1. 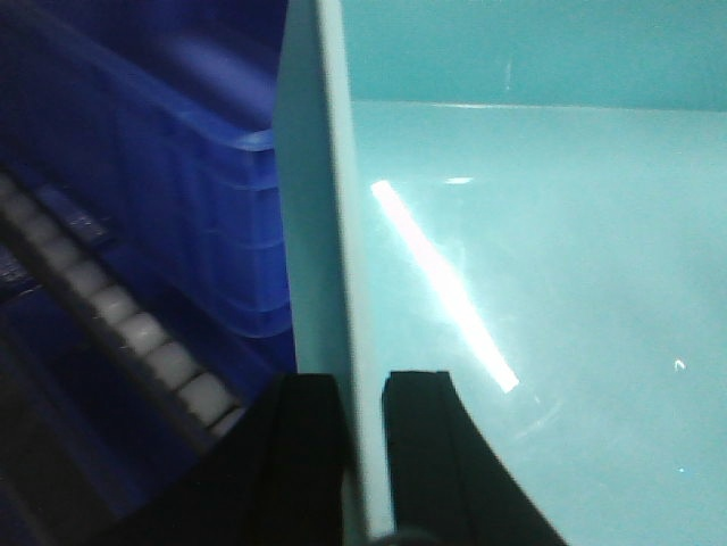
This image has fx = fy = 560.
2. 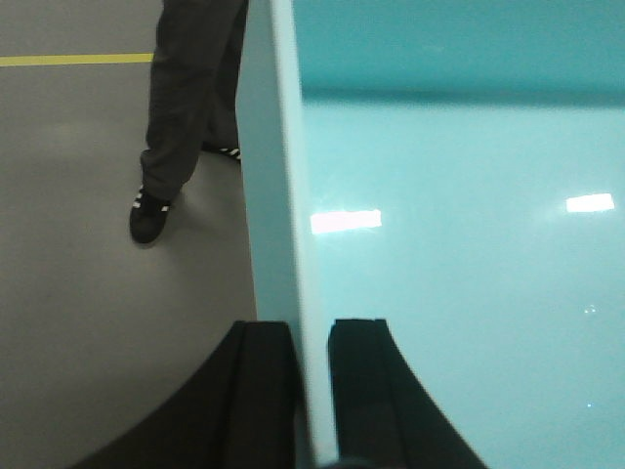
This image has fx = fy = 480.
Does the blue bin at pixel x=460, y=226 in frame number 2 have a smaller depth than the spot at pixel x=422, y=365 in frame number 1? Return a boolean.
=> false
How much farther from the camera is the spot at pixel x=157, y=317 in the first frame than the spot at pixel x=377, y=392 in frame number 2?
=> 36.1 cm
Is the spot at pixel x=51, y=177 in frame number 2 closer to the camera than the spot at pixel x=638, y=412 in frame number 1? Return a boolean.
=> false
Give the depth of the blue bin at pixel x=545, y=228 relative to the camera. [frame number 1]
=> 22.9 cm
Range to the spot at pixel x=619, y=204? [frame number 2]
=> 24.9 cm
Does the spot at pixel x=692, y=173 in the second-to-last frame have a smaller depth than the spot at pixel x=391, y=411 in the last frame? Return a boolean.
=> false
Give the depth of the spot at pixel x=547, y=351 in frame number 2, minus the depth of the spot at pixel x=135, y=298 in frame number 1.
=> -22.7 cm
